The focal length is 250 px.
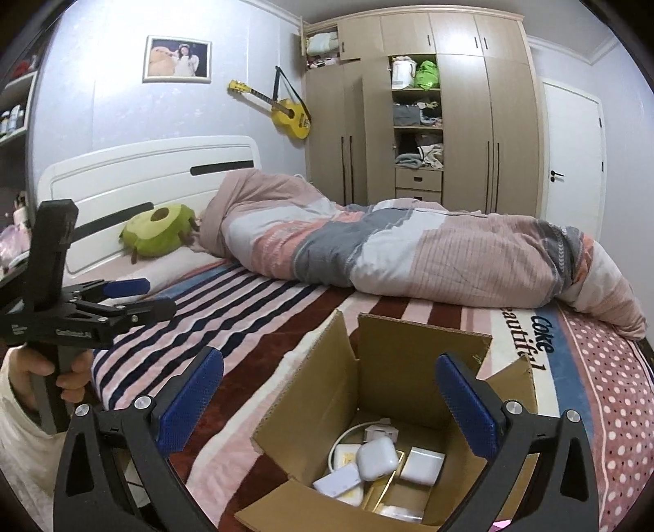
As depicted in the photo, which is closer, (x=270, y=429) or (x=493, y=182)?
(x=270, y=429)

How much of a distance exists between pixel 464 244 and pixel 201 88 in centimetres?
170.5

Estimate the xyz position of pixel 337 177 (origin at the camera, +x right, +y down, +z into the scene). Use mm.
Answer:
(101, -939, 2192)

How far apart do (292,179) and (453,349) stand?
1.10 metres

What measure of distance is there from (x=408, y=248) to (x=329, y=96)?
2.03 meters

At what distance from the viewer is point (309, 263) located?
0.68 meters

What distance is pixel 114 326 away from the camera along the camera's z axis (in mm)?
117

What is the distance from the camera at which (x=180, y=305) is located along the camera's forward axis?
24.88 inches

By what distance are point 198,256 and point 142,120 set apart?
920 millimetres

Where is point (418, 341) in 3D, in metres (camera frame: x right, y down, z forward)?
(0.087, 0.059, 0.220)

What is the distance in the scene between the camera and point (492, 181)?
5.038 feet

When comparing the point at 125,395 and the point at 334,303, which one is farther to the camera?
the point at 334,303

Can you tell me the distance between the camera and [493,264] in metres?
0.51

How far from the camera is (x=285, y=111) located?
1.77 m

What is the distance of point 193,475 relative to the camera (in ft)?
0.73

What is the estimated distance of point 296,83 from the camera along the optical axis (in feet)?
6.01

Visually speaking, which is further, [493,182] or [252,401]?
[493,182]

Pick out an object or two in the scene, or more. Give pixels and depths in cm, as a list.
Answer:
- white flat case (339, 482): 20.0 cm
- white earbud case (377, 457): 21.0 cm
- white square charger (422, 470): 20.1 cm
- white headboard (143, 172): 91.9 cm
- open cardboard box (392, 368): 25.2 cm
- green avocado plush (157, 235): 77.0 cm
